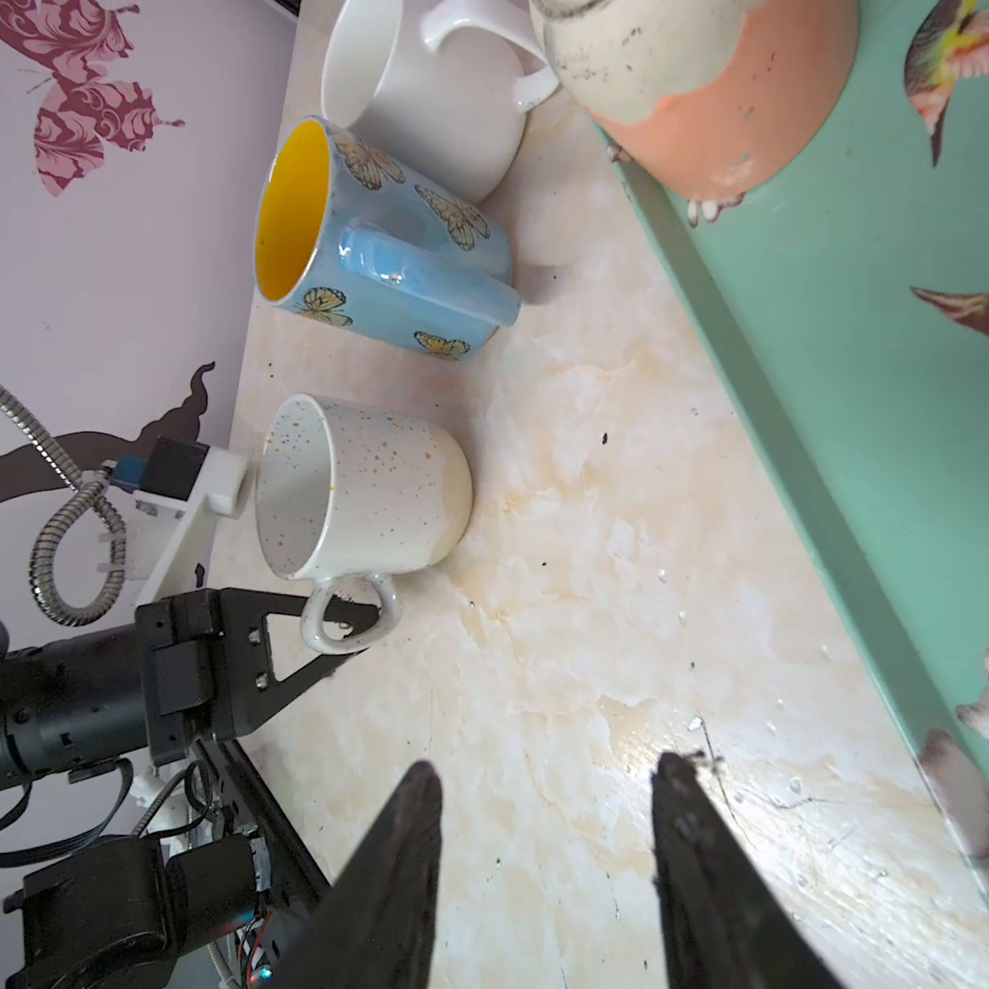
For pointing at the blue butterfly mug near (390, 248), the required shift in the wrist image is up.
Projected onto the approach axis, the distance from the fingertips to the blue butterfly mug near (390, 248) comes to 18.7 centimeters.
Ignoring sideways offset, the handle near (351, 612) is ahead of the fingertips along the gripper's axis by 18.0 centimeters.
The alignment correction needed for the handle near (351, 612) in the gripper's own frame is 10.2 centimeters left and 11.7 centimeters down.
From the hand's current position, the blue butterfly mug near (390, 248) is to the left.
